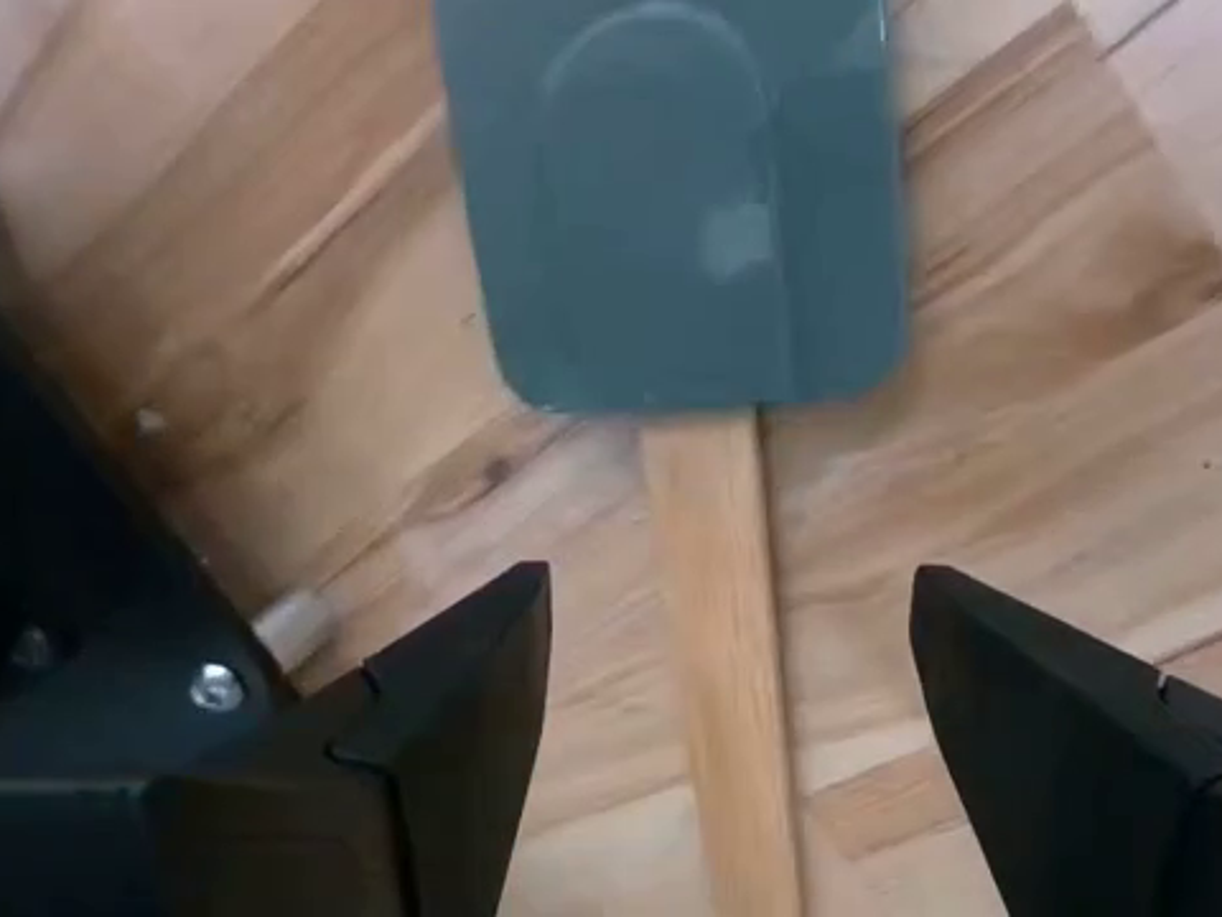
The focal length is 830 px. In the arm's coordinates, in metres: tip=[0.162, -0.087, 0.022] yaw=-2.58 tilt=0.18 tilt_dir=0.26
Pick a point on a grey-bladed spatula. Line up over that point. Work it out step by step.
Grey-bladed spatula: pixel (696, 304)
Going straight down, the gripper lands at: (738, 542)
Gap right in the image ≈ -0.007 m
Gap up in the image ≈ 0.038 m
Image right, in the arm's axes = (cos(yaw), sin(yaw)) = (cos(-2.58), sin(-2.58)) = (-0.846, -0.533)
Image up, in the arm's axes = (-sin(yaw), cos(yaw)) = (0.533, -0.846)
Move = gap right × image right + gap up × image up = -0.007 × (-0.846, -0.533) + 0.038 × (0.533, -0.846) = (0.026, -0.028) m
Target = tip + move = (0.162, -0.087) + (0.026, -0.028) = (0.188, -0.115) m
Length of the move = √(0.026² + (-0.028)²) = 0.038 m
Lined up before moving (within 0.02 m)? 0.038 ≥ 0.02, so no
